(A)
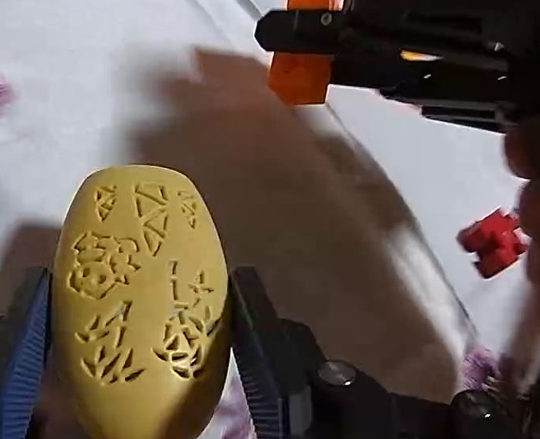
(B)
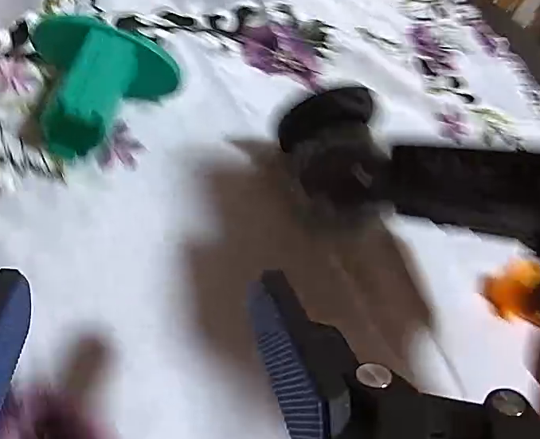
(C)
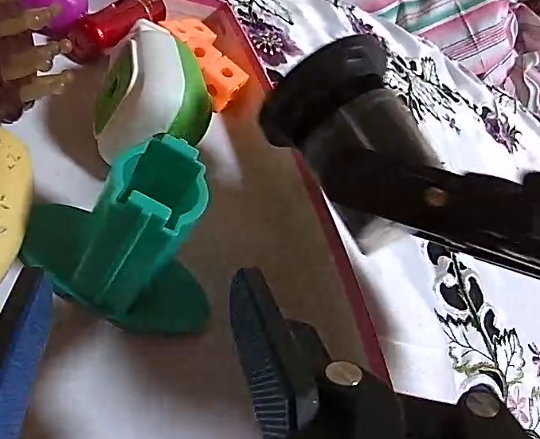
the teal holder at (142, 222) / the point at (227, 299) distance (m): 0.079
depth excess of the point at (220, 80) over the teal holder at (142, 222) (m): 0.129
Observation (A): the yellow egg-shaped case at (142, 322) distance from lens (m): 0.100
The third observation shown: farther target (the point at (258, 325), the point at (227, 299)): point at (227, 299)
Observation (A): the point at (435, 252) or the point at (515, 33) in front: point at (515, 33)
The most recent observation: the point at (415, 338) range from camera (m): 0.255
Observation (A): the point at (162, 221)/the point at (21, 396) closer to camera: point at (21, 396)
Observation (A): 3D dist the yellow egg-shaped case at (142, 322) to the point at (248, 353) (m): 0.023
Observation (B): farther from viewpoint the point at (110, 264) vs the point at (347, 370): point at (110, 264)
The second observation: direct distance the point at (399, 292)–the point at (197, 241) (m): 0.109
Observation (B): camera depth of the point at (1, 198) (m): 0.171
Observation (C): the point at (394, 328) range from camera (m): 0.248
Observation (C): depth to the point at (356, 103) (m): 0.162
